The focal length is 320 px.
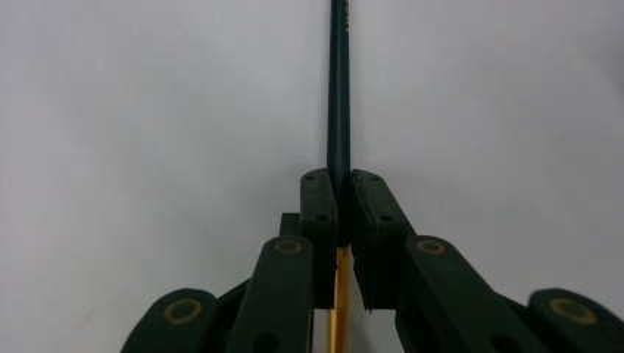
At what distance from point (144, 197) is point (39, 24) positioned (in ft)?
0.24

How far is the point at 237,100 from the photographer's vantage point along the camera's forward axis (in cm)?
11.2

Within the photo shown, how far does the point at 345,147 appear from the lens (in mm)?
99

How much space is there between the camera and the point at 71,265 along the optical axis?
0.11 m

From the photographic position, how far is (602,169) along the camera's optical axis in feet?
0.36

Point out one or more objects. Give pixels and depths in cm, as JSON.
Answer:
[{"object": "pencil", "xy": [339, 88], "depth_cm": 10.5}]

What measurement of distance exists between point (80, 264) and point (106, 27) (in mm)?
85

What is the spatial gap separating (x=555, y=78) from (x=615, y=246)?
0.202 feet

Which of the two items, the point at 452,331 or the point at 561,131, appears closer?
the point at 452,331

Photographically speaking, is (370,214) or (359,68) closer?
(370,214)

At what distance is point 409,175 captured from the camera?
0.364 feet

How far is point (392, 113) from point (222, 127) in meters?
0.06

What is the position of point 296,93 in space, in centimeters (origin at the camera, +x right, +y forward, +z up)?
(-0.5, 11.2, 2.9)

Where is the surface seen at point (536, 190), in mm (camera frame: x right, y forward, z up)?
(78, 110, -5)

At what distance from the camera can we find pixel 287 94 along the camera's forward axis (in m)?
0.11

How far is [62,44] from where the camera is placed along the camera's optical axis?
0.371 feet

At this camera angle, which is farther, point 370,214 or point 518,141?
point 518,141

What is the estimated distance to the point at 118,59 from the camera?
0.370 ft
